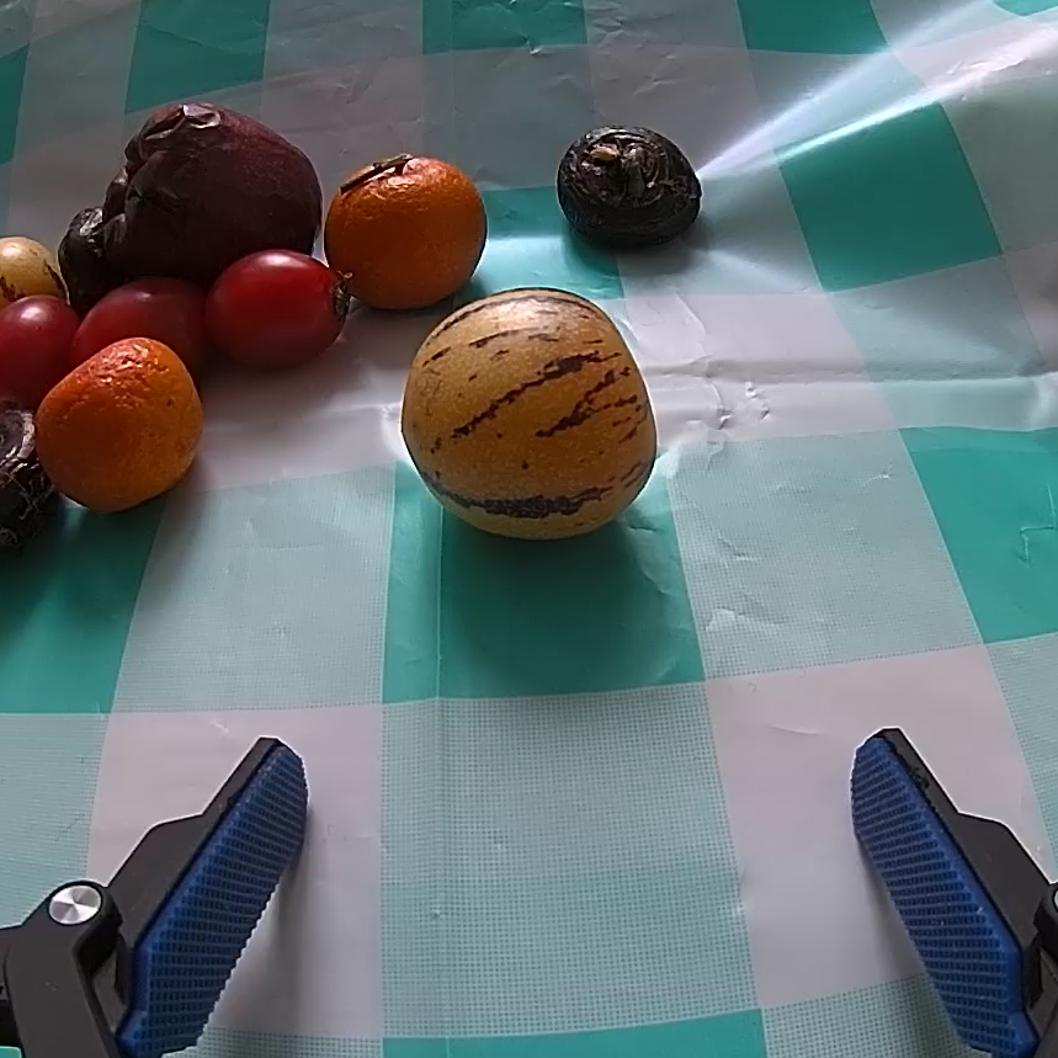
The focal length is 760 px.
Suppose scene points in front of the lens get negative z values. Which object's z is the minimum of the two, the yellow fruit near (526,416) or the dark fruit near (628,189)?
A) the dark fruit
B) the yellow fruit
Answer: A
If objects are stored in an array ordered by image column, with index 0 at the left, which gets the last index: the yellow fruit near (526,416) or the red tomato near (272,306)?
A) the red tomato
B) the yellow fruit
Answer: B
If the dark fruit near (628,189) tows the red tomato near (272,306) behind it, which way is the pair heading in the image, left or right?
A) right
B) left
Answer: A
